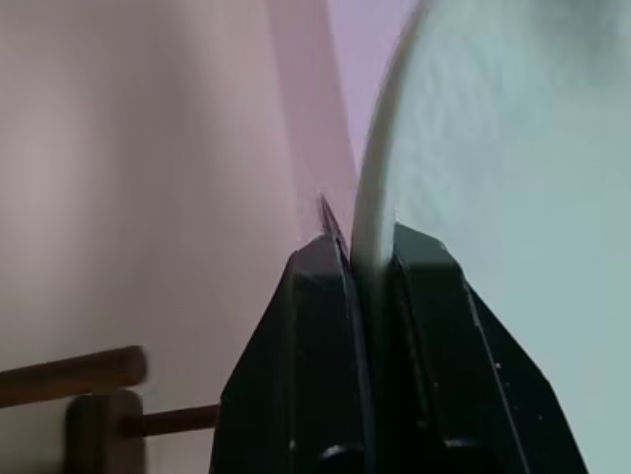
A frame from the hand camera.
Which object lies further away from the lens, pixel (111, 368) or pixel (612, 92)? Pixel (612, 92)
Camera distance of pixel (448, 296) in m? 0.074 m
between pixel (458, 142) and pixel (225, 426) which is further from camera Pixel (458, 142)
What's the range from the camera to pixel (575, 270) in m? 0.143 m
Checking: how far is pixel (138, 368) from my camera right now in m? 0.134 m
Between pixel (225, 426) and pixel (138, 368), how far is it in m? 0.077 m
